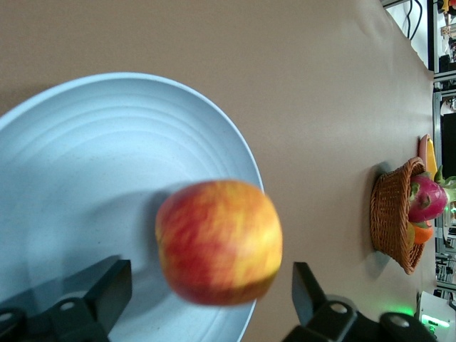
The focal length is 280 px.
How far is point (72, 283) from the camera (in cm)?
14.0
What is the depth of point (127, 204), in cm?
16.4
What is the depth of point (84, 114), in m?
0.139
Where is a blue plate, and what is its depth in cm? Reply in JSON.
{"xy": [86, 157], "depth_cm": 14.5}
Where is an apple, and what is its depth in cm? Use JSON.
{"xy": [217, 239], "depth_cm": 13.3}
